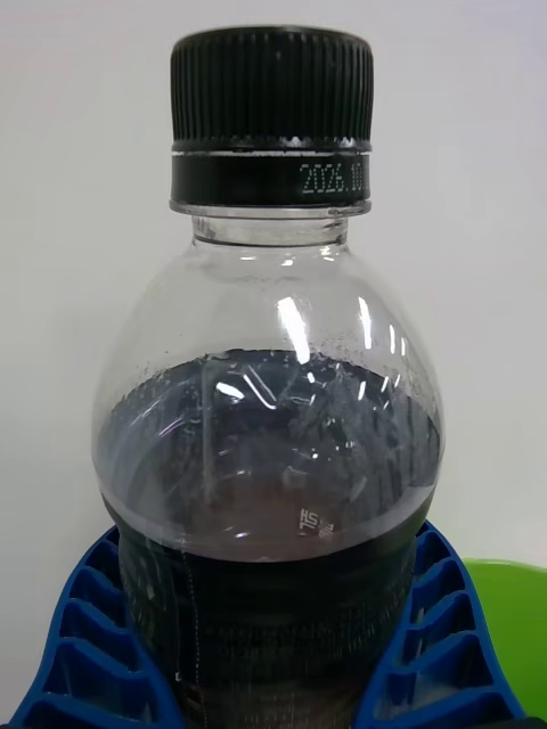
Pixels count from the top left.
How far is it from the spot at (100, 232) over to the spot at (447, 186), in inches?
Around 8.8 in
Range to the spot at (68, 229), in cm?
Around 20.6 cm
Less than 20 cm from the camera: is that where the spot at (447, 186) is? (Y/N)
N
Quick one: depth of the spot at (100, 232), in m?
Around 0.210 m
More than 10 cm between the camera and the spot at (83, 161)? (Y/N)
Y
